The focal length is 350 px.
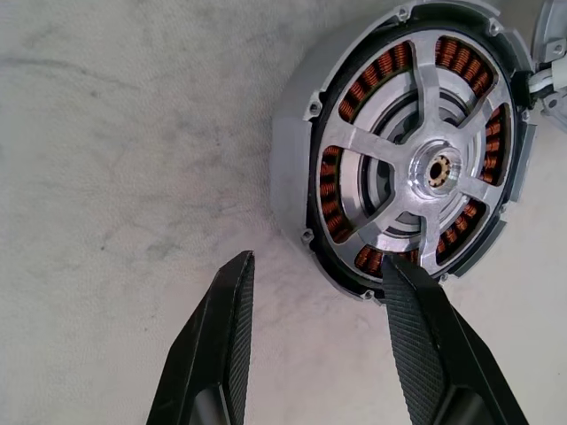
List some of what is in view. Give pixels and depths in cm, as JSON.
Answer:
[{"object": "motor housing", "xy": [416, 150], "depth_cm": 11.5}, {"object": "spoked rotor", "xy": [425, 173], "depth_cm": 11.6}]

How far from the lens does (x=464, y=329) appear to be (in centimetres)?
6.8

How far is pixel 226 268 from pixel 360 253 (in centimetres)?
5.5

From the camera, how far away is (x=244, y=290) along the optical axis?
8.3 centimetres

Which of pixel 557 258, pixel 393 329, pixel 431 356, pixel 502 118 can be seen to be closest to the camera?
pixel 431 356

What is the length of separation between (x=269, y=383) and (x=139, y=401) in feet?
0.17

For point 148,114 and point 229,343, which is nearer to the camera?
point 229,343

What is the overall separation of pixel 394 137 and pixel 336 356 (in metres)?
0.11

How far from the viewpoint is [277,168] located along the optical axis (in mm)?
114

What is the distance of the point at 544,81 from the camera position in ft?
0.39

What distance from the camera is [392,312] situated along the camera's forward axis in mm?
91

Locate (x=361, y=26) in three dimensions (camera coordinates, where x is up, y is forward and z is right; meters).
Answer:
(0.054, 0.102, 0.024)

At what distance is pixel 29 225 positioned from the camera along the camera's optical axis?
100 millimetres

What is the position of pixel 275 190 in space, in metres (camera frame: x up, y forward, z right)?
(0.007, 0.119, -0.001)

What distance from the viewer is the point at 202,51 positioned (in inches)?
4.20

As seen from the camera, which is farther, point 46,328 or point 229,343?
point 46,328

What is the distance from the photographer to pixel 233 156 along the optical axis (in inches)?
4.69
